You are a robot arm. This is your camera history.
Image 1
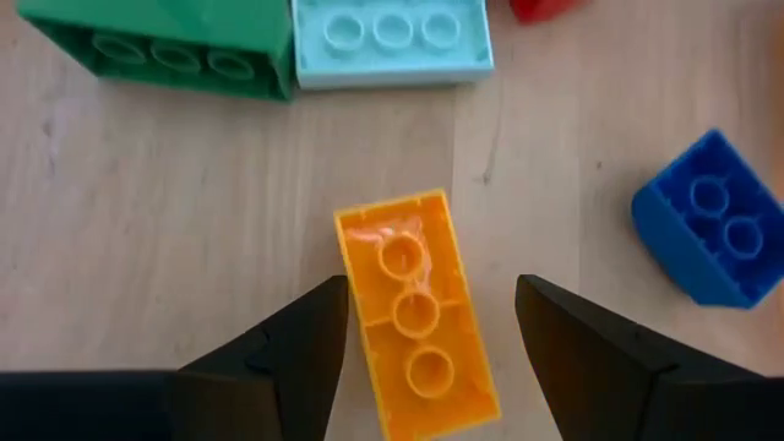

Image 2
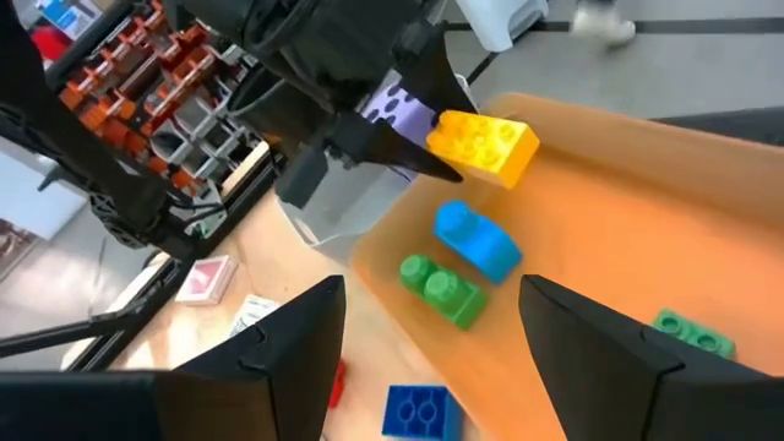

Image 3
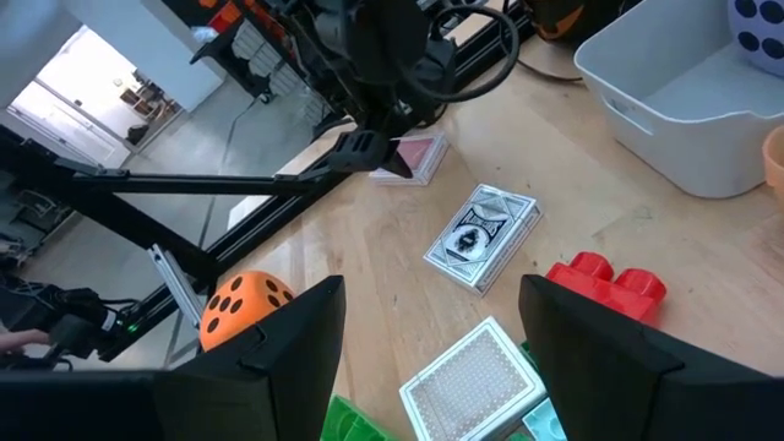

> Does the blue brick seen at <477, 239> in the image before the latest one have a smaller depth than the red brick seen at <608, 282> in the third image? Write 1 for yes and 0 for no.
0
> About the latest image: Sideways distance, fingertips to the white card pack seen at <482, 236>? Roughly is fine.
Right: 0.06 metres.
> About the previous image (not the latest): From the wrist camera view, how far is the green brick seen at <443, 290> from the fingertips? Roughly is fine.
0.17 metres.
